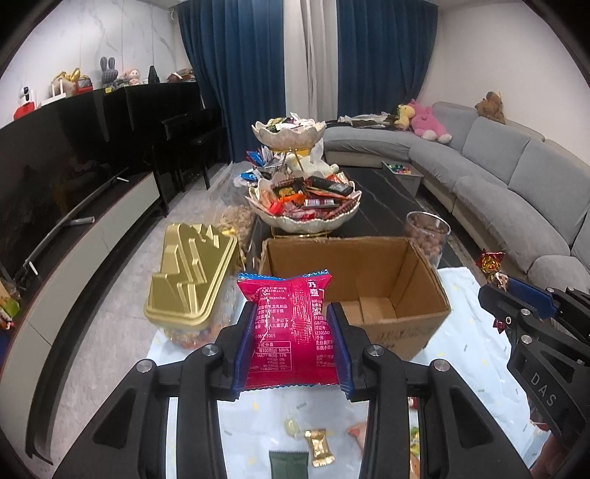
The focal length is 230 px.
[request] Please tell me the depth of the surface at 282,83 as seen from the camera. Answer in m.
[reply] That's 1.938 meters.
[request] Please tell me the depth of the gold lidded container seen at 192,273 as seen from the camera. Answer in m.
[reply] That's 0.312 meters.
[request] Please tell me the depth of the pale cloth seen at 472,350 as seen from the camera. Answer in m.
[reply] That's 0.296 meters.
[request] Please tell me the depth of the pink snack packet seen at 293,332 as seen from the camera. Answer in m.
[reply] That's 0.098 meters.
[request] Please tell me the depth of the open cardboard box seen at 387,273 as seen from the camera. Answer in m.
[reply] That's 0.367 meters.
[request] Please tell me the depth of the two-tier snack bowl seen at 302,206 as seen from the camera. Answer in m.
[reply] That's 0.499 meters.
